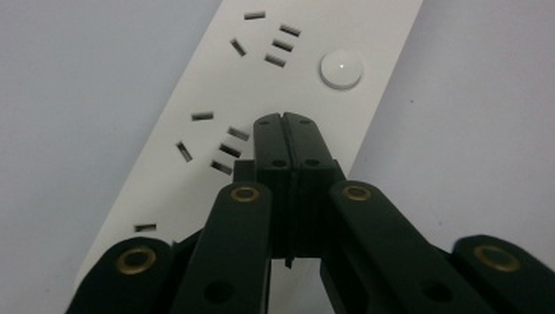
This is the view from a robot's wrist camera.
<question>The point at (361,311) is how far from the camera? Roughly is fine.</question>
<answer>The point at (361,311) appears at a camera distance of 0.06 m.</answer>
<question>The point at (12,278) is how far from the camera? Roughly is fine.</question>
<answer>The point at (12,278) appears at a camera distance of 0.13 m.</answer>
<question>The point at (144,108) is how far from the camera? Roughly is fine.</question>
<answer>The point at (144,108) appears at a camera distance of 0.15 m.</answer>
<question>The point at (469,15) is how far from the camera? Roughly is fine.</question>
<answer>The point at (469,15) appears at a camera distance of 0.15 m.</answer>
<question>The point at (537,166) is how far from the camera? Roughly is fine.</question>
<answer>The point at (537,166) appears at a camera distance of 0.14 m.</answer>
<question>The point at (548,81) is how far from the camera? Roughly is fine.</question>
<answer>The point at (548,81) appears at a camera distance of 0.15 m.</answer>
